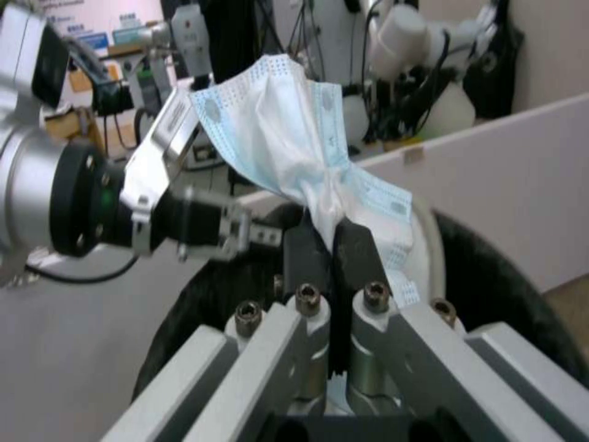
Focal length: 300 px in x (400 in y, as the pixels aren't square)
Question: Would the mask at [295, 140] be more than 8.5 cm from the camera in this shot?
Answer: Yes.

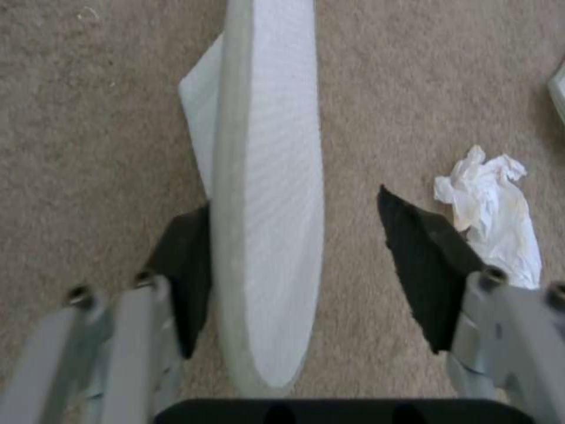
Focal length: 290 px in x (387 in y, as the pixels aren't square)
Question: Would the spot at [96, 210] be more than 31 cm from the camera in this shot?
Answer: No.

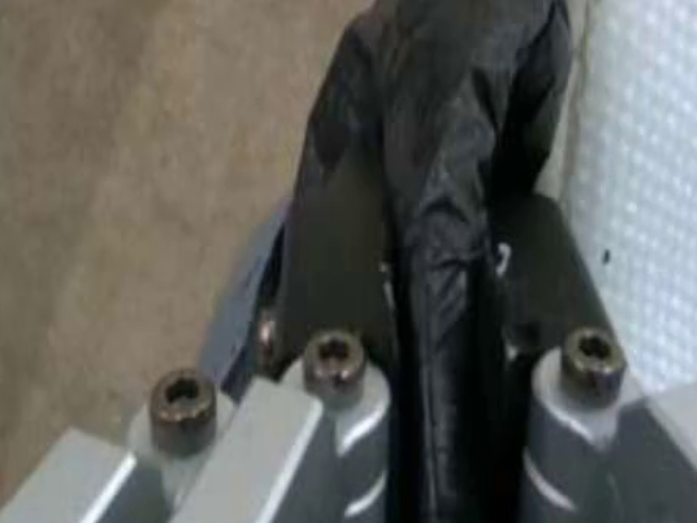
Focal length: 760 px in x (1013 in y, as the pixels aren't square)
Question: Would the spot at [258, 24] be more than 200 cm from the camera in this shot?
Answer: No.

